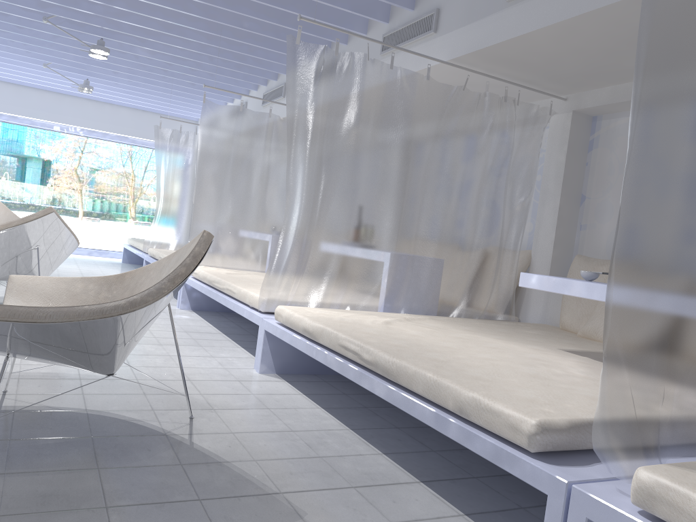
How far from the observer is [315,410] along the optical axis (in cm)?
275

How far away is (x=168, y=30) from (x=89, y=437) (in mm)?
4428

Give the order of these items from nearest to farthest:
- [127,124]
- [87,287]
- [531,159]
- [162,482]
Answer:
[162,482]
[87,287]
[531,159]
[127,124]

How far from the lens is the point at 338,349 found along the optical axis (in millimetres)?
2526

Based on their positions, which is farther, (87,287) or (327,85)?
(327,85)

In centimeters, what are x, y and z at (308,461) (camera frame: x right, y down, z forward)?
(-14, 71, 213)

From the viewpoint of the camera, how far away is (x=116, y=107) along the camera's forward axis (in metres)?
9.59

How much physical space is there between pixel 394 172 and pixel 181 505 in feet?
7.96

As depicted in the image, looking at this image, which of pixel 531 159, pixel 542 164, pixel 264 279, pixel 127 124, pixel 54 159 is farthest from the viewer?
pixel 54 159

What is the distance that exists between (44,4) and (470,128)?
4.04 metres

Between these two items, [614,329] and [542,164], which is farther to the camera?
[542,164]

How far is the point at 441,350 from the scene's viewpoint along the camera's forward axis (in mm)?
2420

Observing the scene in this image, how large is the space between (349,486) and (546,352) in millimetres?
1197

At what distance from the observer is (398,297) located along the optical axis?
3779 mm

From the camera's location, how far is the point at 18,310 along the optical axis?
1.77 m

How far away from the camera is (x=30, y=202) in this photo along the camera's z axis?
1074 centimetres

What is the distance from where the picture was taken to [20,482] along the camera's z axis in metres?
1.69

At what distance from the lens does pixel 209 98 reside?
8.48m

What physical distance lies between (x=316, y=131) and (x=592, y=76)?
1.79 metres

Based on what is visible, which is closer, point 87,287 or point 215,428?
point 215,428

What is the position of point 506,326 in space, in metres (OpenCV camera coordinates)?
(0.94, 0.39, 3.58)

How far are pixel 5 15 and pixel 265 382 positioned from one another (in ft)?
16.2

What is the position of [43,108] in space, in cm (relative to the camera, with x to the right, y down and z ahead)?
(-462, -231, 913)
